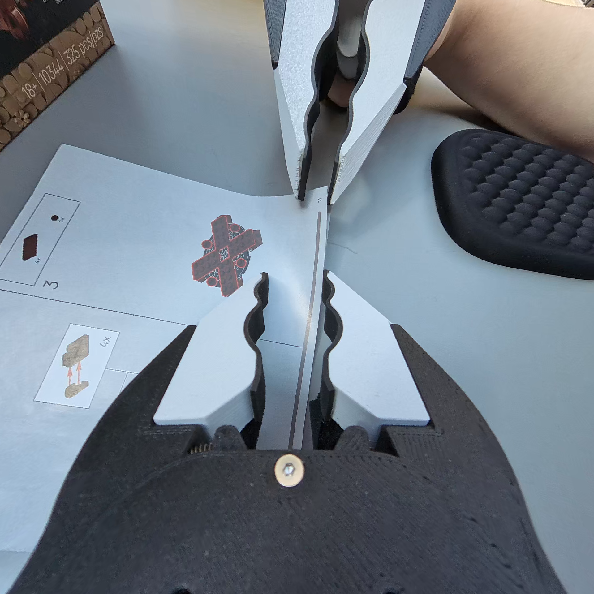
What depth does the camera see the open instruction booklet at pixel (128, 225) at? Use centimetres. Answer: About 15.0 cm.
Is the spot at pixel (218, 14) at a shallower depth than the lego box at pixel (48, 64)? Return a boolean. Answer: False
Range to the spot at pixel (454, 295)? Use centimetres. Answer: About 18.2 cm.
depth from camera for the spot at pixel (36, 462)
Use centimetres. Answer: About 11.0 cm.
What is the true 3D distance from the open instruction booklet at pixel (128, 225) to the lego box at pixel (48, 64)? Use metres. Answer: About 0.112 m.
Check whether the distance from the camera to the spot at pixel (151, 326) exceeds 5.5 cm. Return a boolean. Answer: True
